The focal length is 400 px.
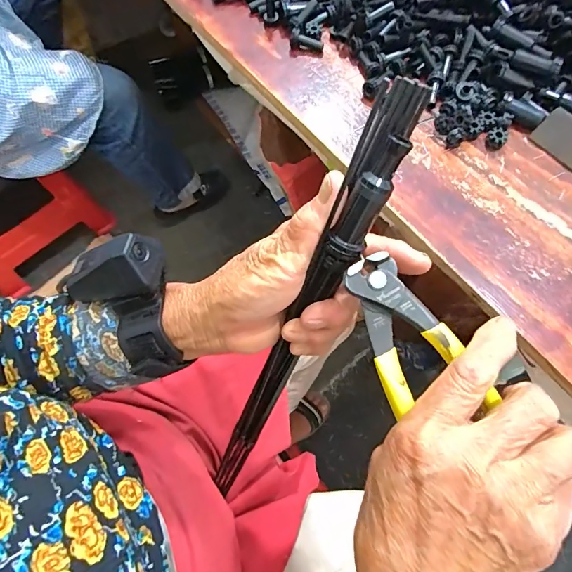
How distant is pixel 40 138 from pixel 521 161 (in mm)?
825

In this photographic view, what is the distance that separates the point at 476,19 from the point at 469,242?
0.270 meters

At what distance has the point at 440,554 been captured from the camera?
17.6cm

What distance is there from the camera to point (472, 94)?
16.18 inches

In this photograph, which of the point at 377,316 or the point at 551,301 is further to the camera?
the point at 551,301

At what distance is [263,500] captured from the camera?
1.548 feet

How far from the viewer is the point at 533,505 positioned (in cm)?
17.3

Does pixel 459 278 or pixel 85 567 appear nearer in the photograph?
pixel 85 567

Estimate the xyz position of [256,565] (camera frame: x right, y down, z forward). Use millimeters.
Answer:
(-29, 275, 398)

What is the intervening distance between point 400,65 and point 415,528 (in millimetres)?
439

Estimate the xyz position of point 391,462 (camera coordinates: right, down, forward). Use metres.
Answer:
(0.050, 0.084, 0.193)

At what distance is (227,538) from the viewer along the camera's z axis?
36.2cm

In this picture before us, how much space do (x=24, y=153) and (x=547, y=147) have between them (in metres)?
0.892

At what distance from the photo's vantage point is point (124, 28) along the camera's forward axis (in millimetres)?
1440

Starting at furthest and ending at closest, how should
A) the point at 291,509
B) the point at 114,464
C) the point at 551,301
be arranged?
the point at 291,509 → the point at 551,301 → the point at 114,464

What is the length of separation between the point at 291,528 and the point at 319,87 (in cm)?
47.8

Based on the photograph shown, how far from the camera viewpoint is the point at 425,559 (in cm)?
17.7

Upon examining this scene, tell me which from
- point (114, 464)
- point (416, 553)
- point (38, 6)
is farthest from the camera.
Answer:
point (38, 6)

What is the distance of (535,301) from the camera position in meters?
0.343

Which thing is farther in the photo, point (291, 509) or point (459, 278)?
point (291, 509)

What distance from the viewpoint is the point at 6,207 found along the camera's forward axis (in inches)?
49.95

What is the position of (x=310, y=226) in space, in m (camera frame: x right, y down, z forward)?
(0.014, -0.032, 0.220)

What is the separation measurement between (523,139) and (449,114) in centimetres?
8.0
